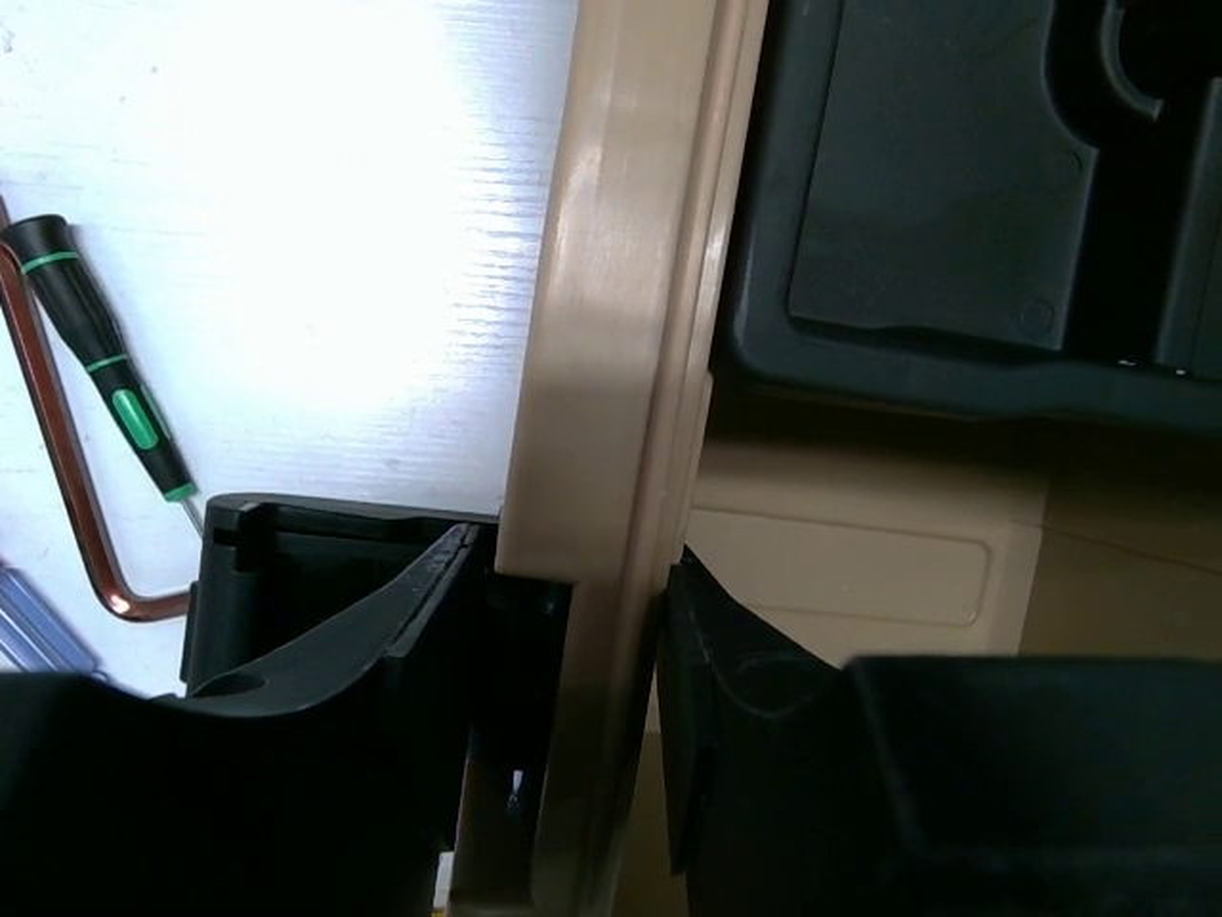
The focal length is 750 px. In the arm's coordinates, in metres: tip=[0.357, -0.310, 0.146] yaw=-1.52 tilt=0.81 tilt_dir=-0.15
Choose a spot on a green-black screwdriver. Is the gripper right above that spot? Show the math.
Green-black screwdriver: at (105, 373)
Where the gripper would land: (569, 550)
Offset right in the image ≈ -0.134 m
Offset up in the image ≈ 0.037 m
Image right, in the arm's axes = (cos(yaw), sin(yaw)) = (cos(-1.52), sin(-1.52)) = (0.051, -0.999)
Image up, in the arm's axes = (-sin(yaw), cos(yaw)) = (0.999, 0.051)
Move = offset right × image right + offset up × image up = -0.134 × (0.051, -0.999) + 0.037 × (0.999, 0.051) = (0.030, 0.136) m
New position = tip + move = (0.357, -0.310) + (0.030, 0.136) = (0.387, -0.174) m
Distance to move = √(0.030² + 0.136²) = 0.139 m
Lined up (within 0.02 m)? 0.139 ≥ 0.02, so no
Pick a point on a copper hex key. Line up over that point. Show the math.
Copper hex key: at (67, 497)
Where the gripper would land: (569, 550)
Offset right in the image ≈ -0.152 m
Offset up in the image ≈ -0.005 m (measured parallel to the ground, though from here the point appears above the landing spot)
Image right, in the arm's axes = (cos(yaw), sin(yaw)) = (cos(-1.52), sin(-1.52)) = (0.051, -0.999)
Image up, in the arm's axes = (-sin(yaw), cos(yaw)) = (0.999, 0.051)
Move = offset right × image right + offset up × image up = -0.152 × (0.051, -0.999) + (-0.005) × (0.999, 0.051) = (-0.013, 0.152) m
New position = tip + move = (0.357, -0.310) + (-0.013, 0.152) = (0.344, -0.158) m
Distance to move = √((-0.013)² + 0.152²) = 0.153 m
Already lined up (within 0.02 m)? 0.153 ≥ 0.02, so no
